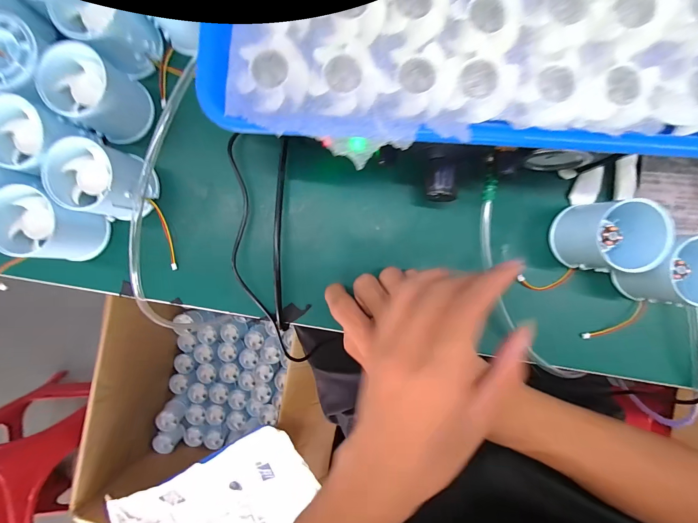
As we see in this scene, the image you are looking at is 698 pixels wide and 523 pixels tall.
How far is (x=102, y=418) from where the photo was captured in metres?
0.622

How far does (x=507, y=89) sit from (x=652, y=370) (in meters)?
0.275

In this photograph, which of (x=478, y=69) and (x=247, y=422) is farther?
(x=247, y=422)

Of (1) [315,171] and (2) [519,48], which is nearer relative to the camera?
(2) [519,48]

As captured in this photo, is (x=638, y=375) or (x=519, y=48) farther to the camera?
(x=638, y=375)

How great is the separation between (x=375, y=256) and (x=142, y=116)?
22.8 centimetres

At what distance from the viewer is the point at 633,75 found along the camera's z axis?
18.5 cm

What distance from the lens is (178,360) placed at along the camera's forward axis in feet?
2.782

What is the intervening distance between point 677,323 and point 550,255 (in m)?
0.127

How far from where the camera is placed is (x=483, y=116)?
0.600 feet

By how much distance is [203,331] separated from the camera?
0.835 meters

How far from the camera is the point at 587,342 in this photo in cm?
29.1

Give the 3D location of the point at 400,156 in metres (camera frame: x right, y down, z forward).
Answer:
(0.044, -0.090, 0.271)

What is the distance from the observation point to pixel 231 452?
0.543m

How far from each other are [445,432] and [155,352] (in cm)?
79.7

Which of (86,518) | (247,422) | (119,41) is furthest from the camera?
(247,422)

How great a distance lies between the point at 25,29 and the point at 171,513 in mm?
708

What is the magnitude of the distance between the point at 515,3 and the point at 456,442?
0.253 metres

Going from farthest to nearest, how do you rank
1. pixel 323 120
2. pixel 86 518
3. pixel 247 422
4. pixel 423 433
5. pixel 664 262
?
pixel 247 422
pixel 86 518
pixel 664 262
pixel 323 120
pixel 423 433

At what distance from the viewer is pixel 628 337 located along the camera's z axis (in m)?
0.284

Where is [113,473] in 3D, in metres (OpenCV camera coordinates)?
(-0.509, 0.457, 0.683)

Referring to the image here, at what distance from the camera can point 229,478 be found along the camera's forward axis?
558 millimetres

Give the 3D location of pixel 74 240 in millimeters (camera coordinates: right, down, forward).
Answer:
(-220, -17, 253)
